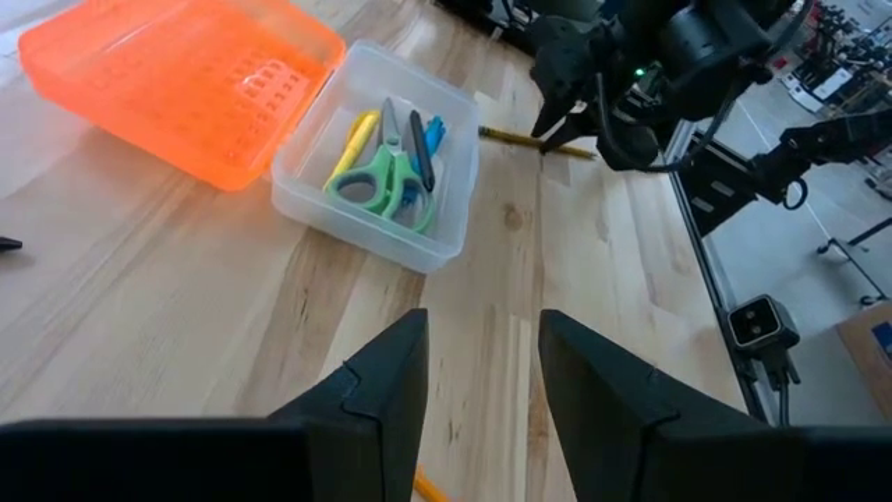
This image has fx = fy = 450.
Q1. Pushing it away from the image centre, which direction does the orange lid at pixel (193, 75) go: left or right?
(A) right (B) left
A1. (B) left

Q2. A crop window is centered on the yellow pen at pixel (367, 120). To re-center it on the orange lid at pixel (193, 75), which way should it slide, right or left?
(A) right (B) left
A2. (B) left

Q3. Should the photographer's focus distance for the orange lid at pixel (193, 75) be set nearer or farther compared with that for the pencil at pixel (491, 133)?
(A) nearer (B) farther
A3. (A) nearer

Q4. To get the orange lid at pixel (193, 75) sharp after focusing on the pencil at pixel (491, 133), would the focus have to move farther out?
(A) yes (B) no
A4. (B) no

